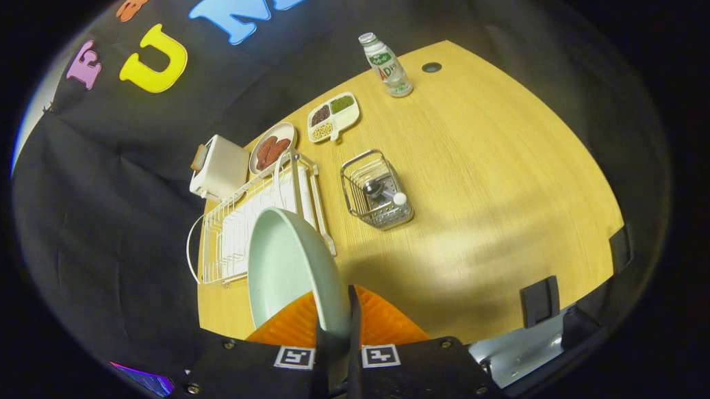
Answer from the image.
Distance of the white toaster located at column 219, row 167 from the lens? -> 0.577 m
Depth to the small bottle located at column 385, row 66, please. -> 0.390 m
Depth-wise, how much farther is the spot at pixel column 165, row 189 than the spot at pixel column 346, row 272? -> 0.463 m
